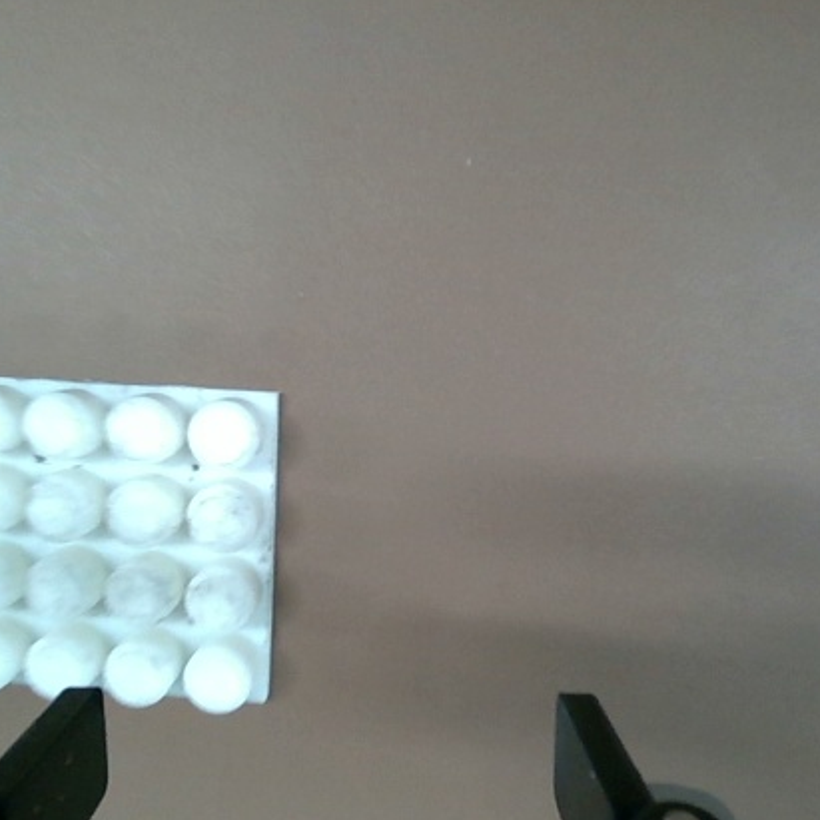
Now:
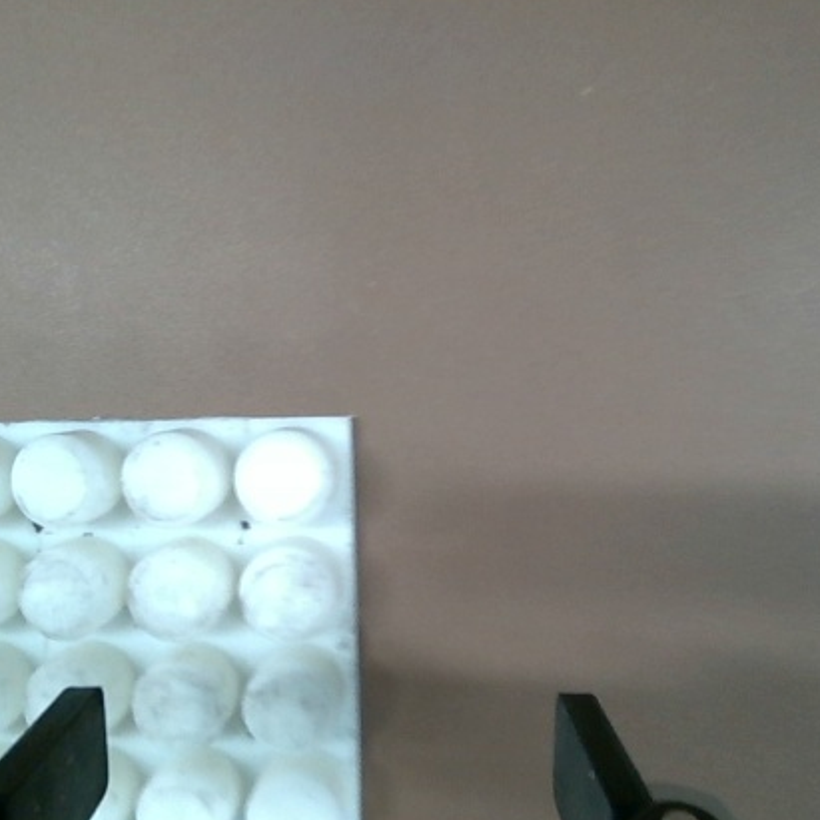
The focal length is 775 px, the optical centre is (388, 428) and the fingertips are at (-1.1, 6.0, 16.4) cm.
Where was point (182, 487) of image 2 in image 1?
[150, 437]
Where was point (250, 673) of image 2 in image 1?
[192, 574]
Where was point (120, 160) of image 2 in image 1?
[114, 184]
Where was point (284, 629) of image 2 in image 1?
[218, 544]
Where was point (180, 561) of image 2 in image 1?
[146, 490]
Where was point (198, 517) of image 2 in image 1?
[161, 459]
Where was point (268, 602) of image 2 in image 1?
[207, 523]
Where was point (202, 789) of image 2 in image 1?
[153, 654]
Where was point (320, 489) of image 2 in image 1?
[249, 444]
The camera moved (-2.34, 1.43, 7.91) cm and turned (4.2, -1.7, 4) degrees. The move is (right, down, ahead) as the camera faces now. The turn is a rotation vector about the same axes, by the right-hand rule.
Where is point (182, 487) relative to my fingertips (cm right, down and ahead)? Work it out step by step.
In image 1: (150, 437)
Lens distortion: small
With the camera's turn undone = (150, 437) rotated by (-4.2, 1.7, -4) degrees = (177, 509)
Parallax in y = 509 - 487 = 22 px
Pixels from centre = 509 - 428 = 81 px
Depth = (focal length × move down - pixels from centre × move ahead) / parallax = (775 × 1.43 - 81 × 7.91) / 22 = (1108.25 - 640.71) / 22 = 467.54 / 22 = 21.3 cm
Right of the camera = (x - centre x) × depth / focal length = (182 - 388) × 21.3 / 775 = -5.7 cm
Down from the camera = (y - centre y) × depth / focal length = (487 - 428) × 21.3 / 775 = 1.6 cm
From the fingertips = (right, down, depth) - fingertips = (-5.7, 1.6, 21.3) - (-1.1, 6.0, 16.4) = (-4.6, -4.4, 4.9) cm
Between the fingers? no
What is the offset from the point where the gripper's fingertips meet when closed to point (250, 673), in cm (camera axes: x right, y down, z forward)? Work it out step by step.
In image 1: (192, 574)
Lens distortion: small
With the camera's turn undone = (192, 574) rotated by (-4.2, 1.7, -4) degrees = (226, 645)
Parallax in y = 645 - 673 = -28 px
Pixels from centre = 645 - 428 = 217 px
Depth = (focal length × move down - pixels from centre × move ahead) / parallax = (775 × 1.43 - 217 × 7.91) / (-28) = (1108.25 - 1716.47) / (-28) = -608.22 / (-28) = 21.7 cm
Right of the camera = (x - centre x) × depth / focal length = (250 - 388) × 21.7 / 775 = -3.9 cm
Down from the camera = (y - centre y) × depth / focal length = (673 - 428) × 21.7 / 775 = 6.9 cm
From the fingertips = (right, down, depth) - fingertips = (-3.9, 6.9, 21.7) - (-1.1, 6.0, 16.4) = (-2.8, 0.9, 5.3) cm
Between the fingers? no
